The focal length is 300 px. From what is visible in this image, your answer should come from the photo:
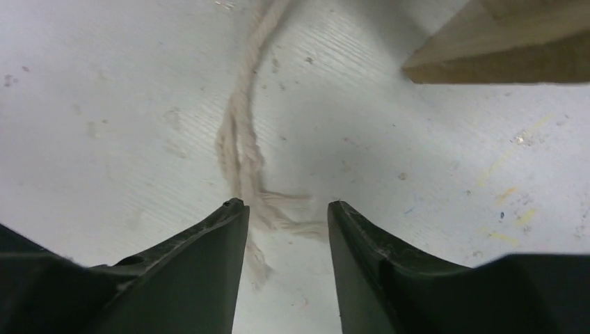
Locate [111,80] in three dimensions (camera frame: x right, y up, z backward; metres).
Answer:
(-0.118, 0.056, -0.194)

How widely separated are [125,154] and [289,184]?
0.377 ft

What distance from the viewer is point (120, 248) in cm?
22.8

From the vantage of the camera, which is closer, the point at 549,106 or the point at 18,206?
the point at 549,106

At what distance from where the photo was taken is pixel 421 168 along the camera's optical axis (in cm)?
19.4

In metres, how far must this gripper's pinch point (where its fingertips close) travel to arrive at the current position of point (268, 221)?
0.068

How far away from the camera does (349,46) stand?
0.584 feet

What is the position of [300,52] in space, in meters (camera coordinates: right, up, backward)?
(0.005, 0.069, -0.181)

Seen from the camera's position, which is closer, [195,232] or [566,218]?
[195,232]

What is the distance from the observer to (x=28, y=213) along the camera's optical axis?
22.7 cm

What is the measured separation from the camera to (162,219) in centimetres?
21.9

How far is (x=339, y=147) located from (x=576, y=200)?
6.12 inches

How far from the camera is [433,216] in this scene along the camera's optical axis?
0.661 ft

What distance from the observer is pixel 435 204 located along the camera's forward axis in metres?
0.199

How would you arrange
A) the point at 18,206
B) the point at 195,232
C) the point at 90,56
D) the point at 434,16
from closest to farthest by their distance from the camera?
the point at 195,232 < the point at 434,16 < the point at 90,56 < the point at 18,206

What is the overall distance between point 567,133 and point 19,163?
36.6cm

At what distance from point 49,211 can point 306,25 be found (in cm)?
22.9

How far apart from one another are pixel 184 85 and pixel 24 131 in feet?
0.405

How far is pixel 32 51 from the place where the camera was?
0.193 m

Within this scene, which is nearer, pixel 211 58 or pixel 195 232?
pixel 195 232

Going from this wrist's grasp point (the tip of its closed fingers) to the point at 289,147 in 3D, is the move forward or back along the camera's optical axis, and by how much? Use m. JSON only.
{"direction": "forward", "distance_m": 0.047}

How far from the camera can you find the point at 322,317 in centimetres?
23.0

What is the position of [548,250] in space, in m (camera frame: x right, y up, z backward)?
(0.173, -0.056, -0.201)

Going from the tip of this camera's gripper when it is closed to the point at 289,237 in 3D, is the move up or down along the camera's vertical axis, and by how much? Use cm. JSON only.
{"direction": "down", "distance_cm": 3.2}

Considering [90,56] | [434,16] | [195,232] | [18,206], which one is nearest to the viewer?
[195,232]

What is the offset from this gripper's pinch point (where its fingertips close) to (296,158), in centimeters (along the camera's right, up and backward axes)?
(0.5, 2.3, -4.9)

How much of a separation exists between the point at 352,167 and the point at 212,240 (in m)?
0.125
